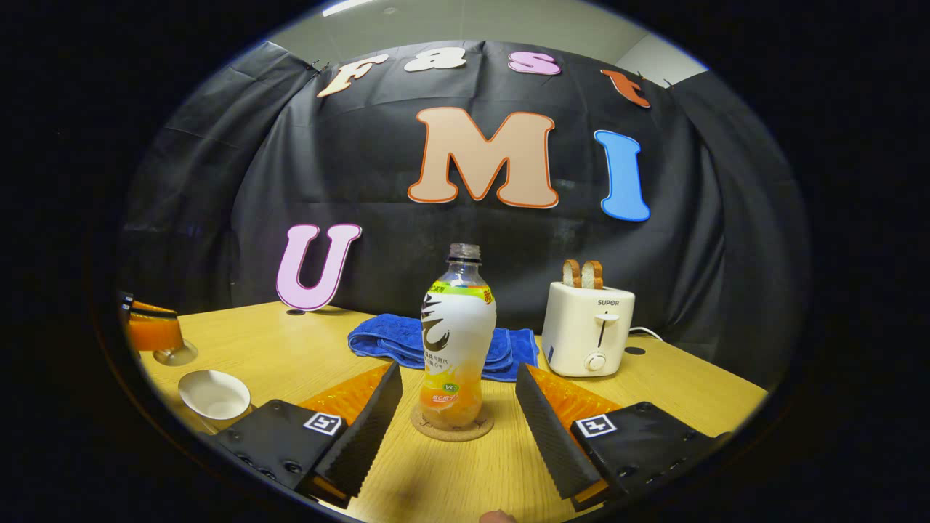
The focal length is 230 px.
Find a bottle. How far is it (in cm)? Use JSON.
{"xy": [460, 307], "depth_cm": 17.1}
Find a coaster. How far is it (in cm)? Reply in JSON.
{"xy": [469, 433], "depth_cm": 19.0}
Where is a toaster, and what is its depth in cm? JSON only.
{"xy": [589, 313], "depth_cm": 30.5}
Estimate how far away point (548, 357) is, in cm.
37.5
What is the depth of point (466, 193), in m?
0.545
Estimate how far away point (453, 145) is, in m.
0.532
